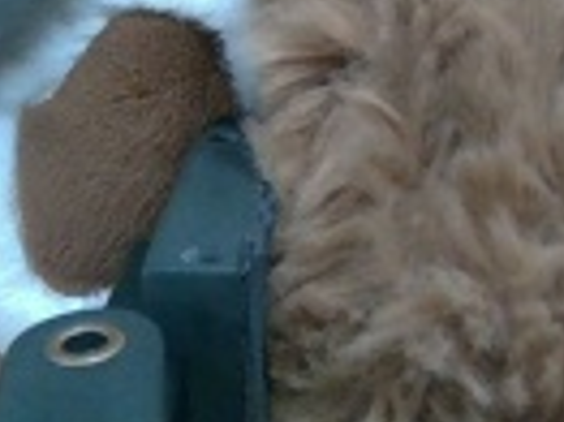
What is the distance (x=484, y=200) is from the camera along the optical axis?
0.076 metres

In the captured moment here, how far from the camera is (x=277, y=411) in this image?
0.257 ft

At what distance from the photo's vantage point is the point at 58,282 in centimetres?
9.4

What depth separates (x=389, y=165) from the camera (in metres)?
0.077

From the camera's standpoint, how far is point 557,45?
0.252ft

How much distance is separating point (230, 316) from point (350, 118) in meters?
0.019

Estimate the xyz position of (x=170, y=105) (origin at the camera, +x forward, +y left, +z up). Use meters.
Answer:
(0.090, 0.011, 0.010)

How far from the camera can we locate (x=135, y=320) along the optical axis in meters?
0.073

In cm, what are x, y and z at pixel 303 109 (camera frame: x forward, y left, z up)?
(8.0, -0.2, 0.9)

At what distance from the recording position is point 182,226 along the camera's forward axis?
0.077 metres

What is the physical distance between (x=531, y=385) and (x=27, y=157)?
5.3 cm

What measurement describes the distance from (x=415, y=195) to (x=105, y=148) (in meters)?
0.032

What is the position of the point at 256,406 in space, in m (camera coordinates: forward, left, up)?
(0.075, 0.002, -0.015)

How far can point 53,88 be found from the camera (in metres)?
0.093

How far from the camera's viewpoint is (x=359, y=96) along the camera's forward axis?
78mm

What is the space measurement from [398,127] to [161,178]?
0.025m
